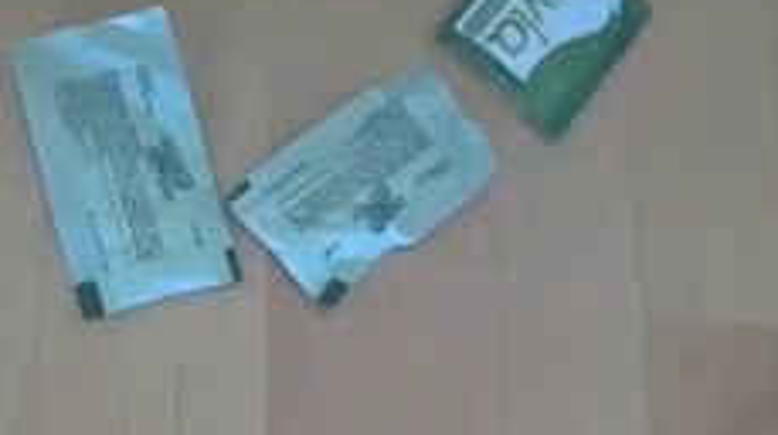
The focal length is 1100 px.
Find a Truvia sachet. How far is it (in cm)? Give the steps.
Location: (96, 76)
Edge pixels: (84, 26), (161, 297)
Size in pixels = √((161 − 84)² + (297 − 26)²) = 282 px
Real size ≈ 6.2 cm
Depth = focal length × real size ÷ size in pixels = 1100 × 6.2 ÷ 282 = 24.2 cm
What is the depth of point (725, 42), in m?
0.295
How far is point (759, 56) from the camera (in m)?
0.298
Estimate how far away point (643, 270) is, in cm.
27.1
